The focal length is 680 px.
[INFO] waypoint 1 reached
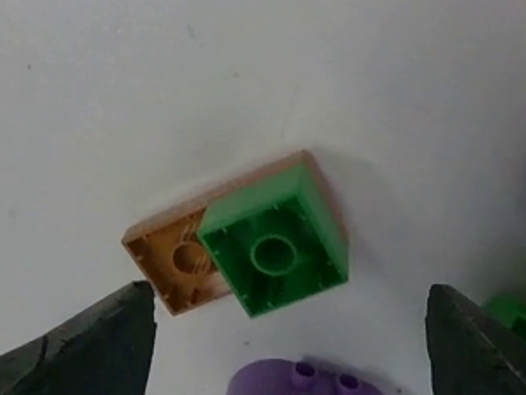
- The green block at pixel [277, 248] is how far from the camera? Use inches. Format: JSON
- {"result_in": 7.6}
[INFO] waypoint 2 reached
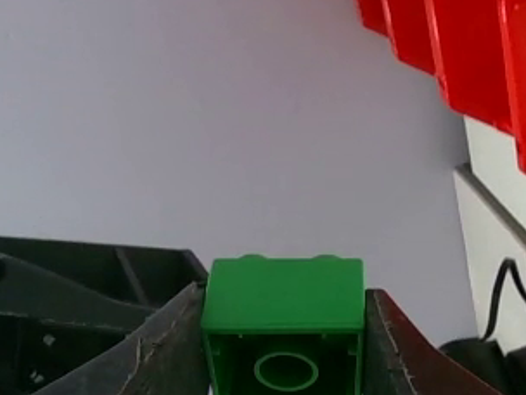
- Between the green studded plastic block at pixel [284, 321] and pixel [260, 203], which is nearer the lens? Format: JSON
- {"result": "green studded plastic block at pixel [284, 321]"}
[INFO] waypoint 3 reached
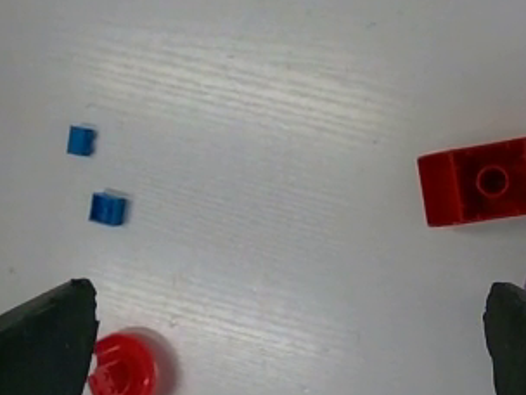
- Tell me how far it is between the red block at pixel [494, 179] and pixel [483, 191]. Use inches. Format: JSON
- {"result_in": 0.3}
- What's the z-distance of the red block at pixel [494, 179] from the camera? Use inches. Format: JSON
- {"result_in": 11.1}
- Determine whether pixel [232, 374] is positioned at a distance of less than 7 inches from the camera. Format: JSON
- {"result": false}
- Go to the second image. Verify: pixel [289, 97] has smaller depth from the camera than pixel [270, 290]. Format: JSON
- {"result": false}
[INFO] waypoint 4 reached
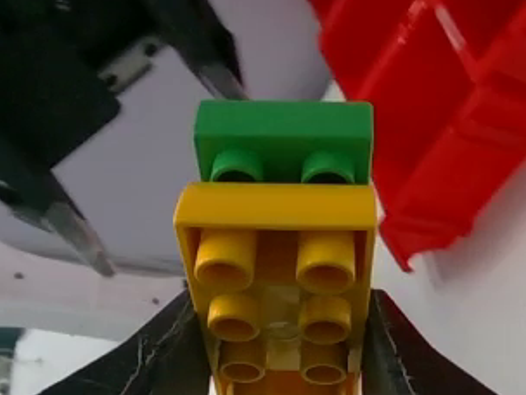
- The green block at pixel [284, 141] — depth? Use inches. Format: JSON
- {"result_in": 4.7}
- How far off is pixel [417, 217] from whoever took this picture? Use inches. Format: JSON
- {"result_in": 19.2}
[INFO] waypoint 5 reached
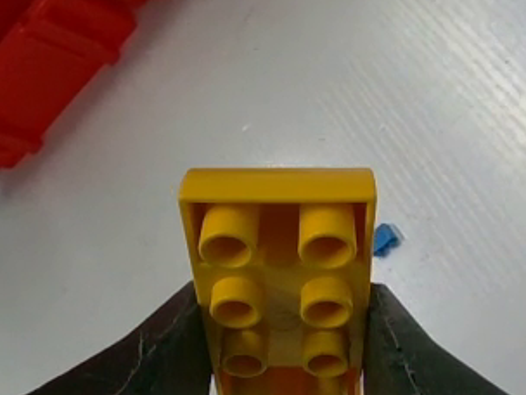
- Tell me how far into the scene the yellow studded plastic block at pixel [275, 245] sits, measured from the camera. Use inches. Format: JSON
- {"result_in": 4.6}
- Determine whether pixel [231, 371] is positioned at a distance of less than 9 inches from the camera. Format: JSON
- {"result": true}
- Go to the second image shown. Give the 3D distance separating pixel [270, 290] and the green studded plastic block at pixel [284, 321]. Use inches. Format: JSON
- {"result_in": 0.3}
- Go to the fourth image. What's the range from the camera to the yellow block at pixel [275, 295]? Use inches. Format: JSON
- {"result_in": 4.8}
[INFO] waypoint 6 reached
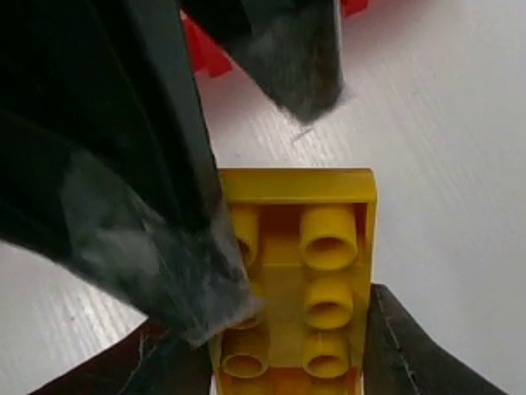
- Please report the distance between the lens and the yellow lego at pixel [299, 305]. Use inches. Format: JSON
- {"result_in": 4.7}
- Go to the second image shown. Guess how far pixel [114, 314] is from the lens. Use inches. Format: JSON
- {"result_in": 7.1}
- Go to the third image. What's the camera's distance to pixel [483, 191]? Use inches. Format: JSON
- {"result_in": 11.0}
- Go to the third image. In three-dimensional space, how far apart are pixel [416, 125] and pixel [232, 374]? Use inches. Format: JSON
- {"result_in": 6.4}
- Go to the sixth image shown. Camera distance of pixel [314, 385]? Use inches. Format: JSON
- {"result_in": 5.3}
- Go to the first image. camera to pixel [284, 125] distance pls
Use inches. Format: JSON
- {"result_in": 8.0}
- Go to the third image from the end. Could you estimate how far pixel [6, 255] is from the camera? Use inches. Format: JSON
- {"result_in": 22.7}
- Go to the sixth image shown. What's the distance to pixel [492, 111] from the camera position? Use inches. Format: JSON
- {"result_in": 15.4}
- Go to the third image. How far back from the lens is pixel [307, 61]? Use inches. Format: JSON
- {"result_in": 13.6}
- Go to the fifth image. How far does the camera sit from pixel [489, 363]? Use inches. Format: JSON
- {"result_in": 12.6}
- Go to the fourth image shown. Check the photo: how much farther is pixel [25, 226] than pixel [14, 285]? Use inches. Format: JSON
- {"result_in": 10.1}
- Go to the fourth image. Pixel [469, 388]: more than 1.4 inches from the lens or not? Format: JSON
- {"result": true}
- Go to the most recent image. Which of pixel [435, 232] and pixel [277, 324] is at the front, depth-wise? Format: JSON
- {"result": "pixel [277, 324]"}
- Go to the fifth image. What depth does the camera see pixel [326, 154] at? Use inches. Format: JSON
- {"result_in": 14.9}
